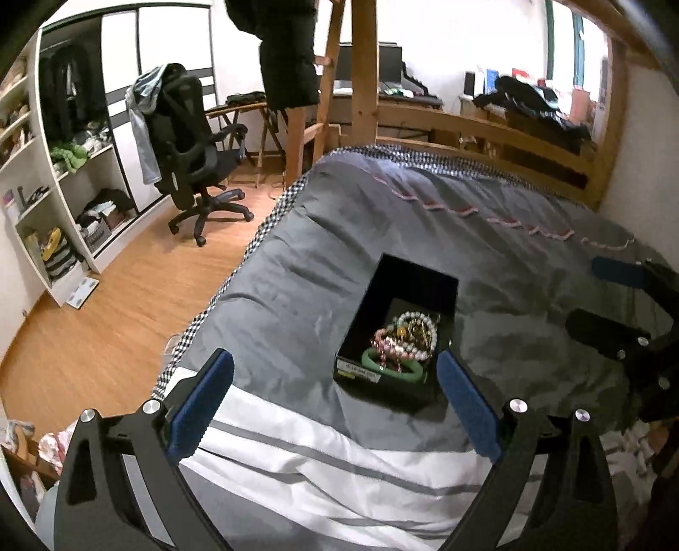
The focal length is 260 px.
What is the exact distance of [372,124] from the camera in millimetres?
848

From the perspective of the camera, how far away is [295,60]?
15.49 inches

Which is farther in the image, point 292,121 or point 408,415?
point 292,121

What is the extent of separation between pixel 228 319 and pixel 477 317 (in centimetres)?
35.6

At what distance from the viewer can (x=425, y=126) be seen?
806 mm

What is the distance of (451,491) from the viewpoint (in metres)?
0.179

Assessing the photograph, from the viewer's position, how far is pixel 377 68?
694 mm

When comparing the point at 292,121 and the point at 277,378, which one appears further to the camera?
the point at 292,121

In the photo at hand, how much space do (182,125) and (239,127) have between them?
0.398 meters

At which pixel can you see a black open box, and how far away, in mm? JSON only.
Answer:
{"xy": [407, 276], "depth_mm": 362}

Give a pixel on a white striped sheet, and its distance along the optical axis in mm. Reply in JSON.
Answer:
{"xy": [322, 457], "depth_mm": 189}

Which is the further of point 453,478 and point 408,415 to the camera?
point 408,415

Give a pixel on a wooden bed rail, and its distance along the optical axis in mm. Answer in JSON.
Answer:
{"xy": [487, 126], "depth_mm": 720}

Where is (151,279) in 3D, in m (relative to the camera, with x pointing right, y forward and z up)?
(-1.035, 1.198, 0.013)

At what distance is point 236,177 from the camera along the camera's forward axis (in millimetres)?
2094

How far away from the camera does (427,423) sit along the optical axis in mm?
253

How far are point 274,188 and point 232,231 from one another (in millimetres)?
591

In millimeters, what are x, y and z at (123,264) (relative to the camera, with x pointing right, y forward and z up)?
(-1417, 1306, 117)

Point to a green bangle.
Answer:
(394, 368)

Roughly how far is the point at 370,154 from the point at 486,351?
0.785 meters

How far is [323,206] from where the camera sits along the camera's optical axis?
1.304ft
